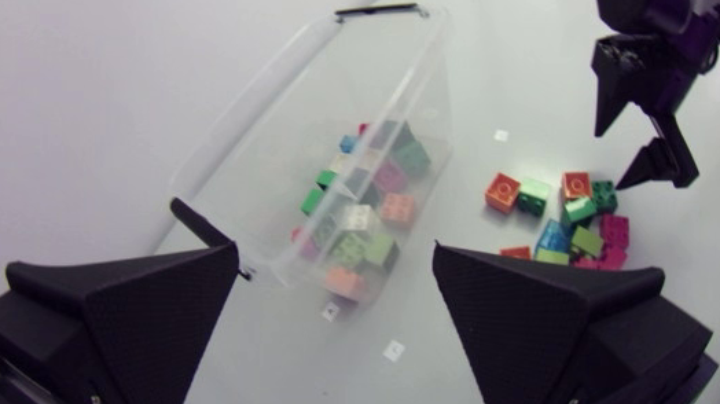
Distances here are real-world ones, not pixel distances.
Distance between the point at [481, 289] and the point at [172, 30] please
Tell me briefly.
It's about 574 millimeters.
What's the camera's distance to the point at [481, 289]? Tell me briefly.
It's roughly 78 millimeters from the lens.
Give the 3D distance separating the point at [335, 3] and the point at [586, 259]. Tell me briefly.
Roughly 749 millimeters in a straight line.
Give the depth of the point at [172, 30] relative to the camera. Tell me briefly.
Roughly 404 millimeters.
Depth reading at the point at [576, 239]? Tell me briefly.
237 millimeters, roughly.
